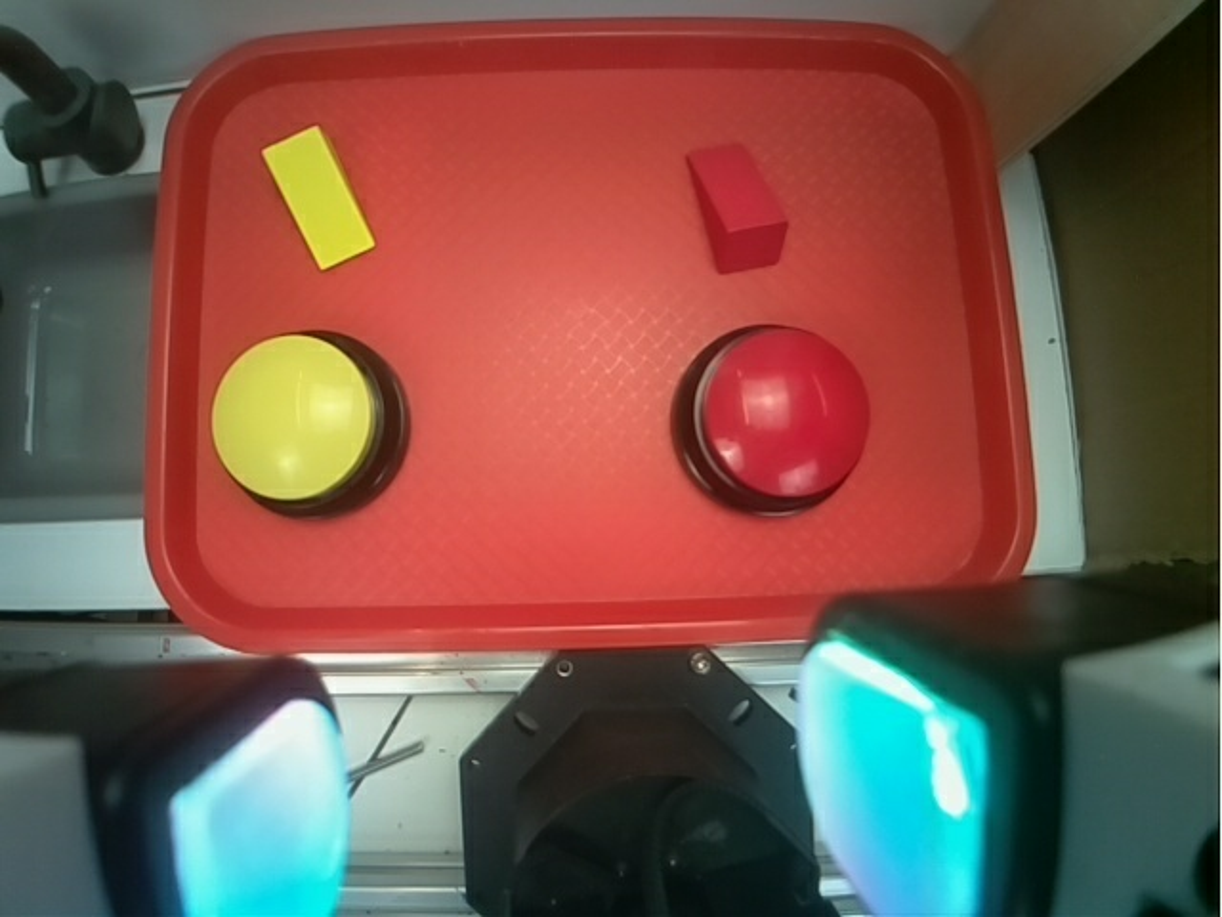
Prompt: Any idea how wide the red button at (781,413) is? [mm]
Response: 77

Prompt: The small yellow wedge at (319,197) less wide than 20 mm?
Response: Nope.

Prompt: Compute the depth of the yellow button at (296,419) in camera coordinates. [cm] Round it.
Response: 26

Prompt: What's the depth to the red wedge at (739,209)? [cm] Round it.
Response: 29

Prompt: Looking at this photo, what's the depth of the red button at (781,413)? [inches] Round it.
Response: 11

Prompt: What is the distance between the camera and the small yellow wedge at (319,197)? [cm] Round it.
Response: 29

